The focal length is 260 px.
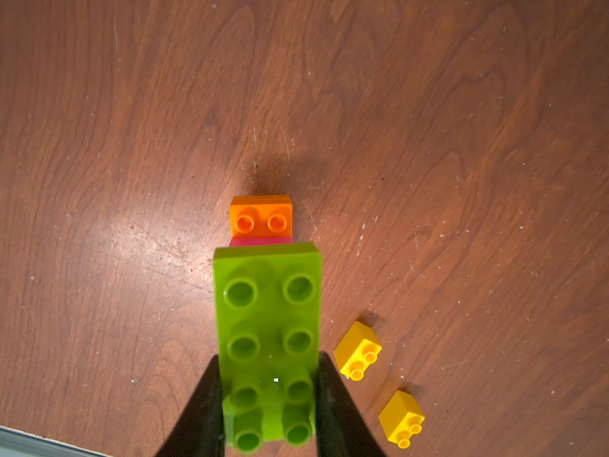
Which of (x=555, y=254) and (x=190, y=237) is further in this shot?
(x=555, y=254)

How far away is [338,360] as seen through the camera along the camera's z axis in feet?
0.653

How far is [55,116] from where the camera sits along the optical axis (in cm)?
13.2

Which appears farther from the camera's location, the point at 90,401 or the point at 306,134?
the point at 90,401

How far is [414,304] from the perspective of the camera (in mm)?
207

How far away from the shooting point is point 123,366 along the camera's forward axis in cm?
18.8

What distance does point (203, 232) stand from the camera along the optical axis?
0.542 ft

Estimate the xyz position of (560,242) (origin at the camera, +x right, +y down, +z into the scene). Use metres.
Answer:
(0.181, 0.009, 0.208)

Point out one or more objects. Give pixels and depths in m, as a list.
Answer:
- orange brick [261,216]: 0.131 m
- long lime-green lego brick [268,316]: 0.076 m

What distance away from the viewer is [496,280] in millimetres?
211

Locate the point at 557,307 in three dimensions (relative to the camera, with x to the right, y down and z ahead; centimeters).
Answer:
(19.4, 5.7, 22.7)

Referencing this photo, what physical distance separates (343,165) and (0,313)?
0.860 feet

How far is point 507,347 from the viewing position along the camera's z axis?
0.764ft

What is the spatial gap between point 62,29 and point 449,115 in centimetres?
22.7

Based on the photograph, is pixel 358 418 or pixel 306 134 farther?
pixel 306 134

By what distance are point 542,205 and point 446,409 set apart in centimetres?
17.5

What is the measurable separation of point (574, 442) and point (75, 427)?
458 millimetres

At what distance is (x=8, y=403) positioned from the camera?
18.2 centimetres
